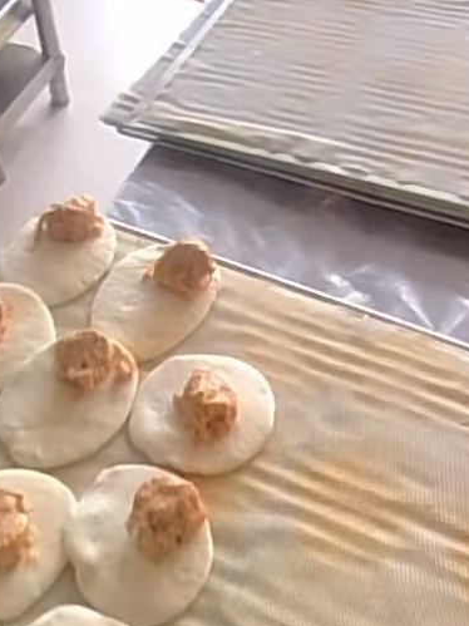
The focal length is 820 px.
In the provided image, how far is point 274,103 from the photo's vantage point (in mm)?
870

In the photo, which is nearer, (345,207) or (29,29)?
(345,207)

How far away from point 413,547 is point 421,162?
40.7cm

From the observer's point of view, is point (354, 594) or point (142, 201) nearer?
point (354, 594)

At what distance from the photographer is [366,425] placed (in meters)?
0.587

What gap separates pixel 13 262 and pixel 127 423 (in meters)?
0.185

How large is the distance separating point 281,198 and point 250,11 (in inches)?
12.10

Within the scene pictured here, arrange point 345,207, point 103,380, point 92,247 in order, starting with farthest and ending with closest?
point 345,207, point 92,247, point 103,380

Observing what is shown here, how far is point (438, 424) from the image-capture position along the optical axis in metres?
0.585

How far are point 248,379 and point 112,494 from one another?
128 mm

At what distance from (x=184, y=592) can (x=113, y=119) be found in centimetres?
53.2

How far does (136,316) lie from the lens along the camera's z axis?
25.01 inches

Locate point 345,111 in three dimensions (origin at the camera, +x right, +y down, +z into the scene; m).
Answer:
(0.118, -0.214, 0.854)

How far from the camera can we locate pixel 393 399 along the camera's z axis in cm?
59.8

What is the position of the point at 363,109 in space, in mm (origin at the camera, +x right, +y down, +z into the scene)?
(137, -216, 856)

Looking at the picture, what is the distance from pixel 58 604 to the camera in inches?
19.76

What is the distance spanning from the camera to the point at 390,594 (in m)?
0.514

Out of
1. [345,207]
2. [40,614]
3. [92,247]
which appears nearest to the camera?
[40,614]

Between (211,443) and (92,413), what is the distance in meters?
0.088

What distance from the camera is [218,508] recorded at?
54.3 cm

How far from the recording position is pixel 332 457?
1.874ft

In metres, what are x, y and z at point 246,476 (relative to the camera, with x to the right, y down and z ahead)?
(0.008, 0.108, 0.557)

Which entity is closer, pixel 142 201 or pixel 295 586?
pixel 295 586
